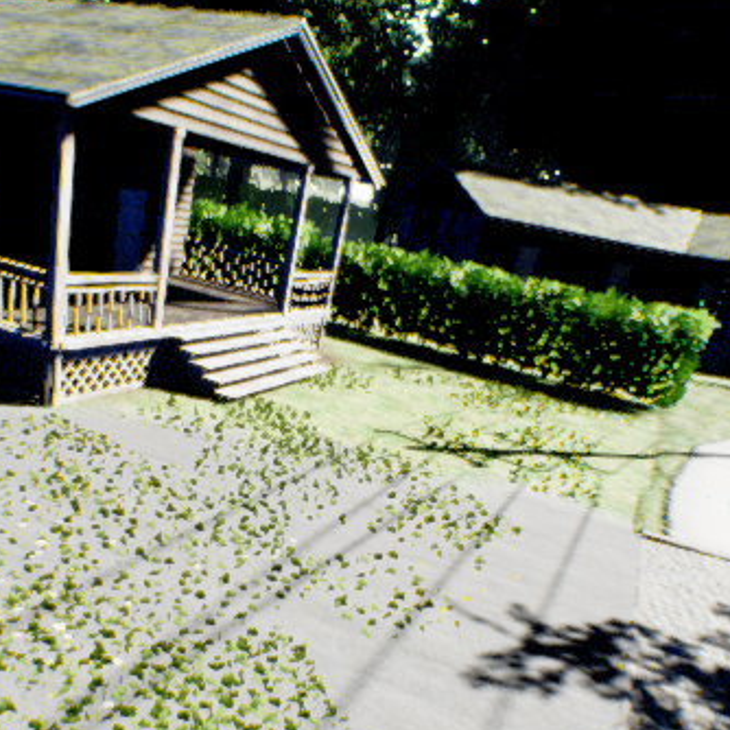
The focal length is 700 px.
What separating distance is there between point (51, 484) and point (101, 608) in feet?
8.98

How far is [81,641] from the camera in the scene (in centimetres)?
542

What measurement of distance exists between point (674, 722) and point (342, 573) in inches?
136

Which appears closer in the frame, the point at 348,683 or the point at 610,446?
the point at 348,683

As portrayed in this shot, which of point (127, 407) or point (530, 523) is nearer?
point (530, 523)

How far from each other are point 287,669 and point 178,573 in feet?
5.86

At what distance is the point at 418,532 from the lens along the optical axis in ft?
30.3

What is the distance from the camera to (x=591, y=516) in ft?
37.0

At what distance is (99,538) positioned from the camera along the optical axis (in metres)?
7.15

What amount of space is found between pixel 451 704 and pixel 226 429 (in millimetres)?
6822

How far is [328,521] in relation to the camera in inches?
351

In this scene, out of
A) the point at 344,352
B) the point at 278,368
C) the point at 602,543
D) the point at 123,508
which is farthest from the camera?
the point at 344,352

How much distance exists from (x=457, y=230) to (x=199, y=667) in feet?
105

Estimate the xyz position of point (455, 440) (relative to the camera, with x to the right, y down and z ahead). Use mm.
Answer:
(1709, 1546, 13849)

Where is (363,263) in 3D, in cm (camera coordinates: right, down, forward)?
(-16, -308, 2343)

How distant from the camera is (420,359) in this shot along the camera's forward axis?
70.6ft

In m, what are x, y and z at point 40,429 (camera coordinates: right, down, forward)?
(-4.79, 0.95, 9.79)

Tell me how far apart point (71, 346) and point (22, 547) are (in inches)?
188

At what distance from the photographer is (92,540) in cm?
707

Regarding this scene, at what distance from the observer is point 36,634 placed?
210 inches

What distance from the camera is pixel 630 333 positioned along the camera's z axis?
20.7 m

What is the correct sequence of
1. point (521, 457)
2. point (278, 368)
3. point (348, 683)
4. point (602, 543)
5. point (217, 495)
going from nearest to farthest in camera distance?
point (348, 683)
point (217, 495)
point (602, 543)
point (521, 457)
point (278, 368)

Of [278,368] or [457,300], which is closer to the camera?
[278,368]
